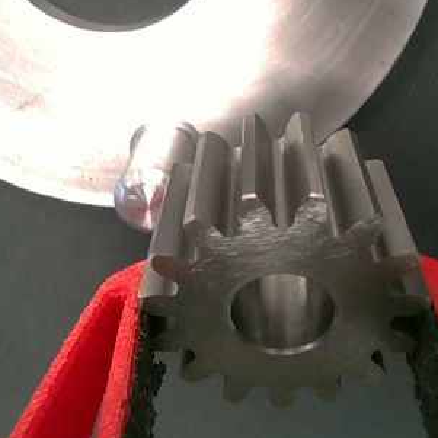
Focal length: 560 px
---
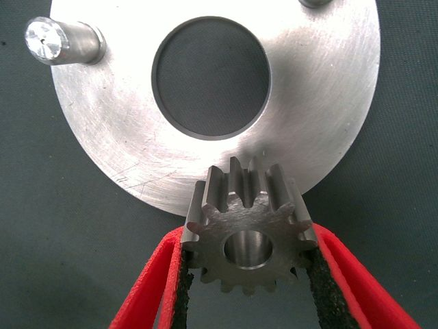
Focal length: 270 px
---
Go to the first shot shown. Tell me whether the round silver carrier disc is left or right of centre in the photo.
right
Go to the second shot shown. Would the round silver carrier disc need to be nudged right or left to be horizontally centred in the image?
left
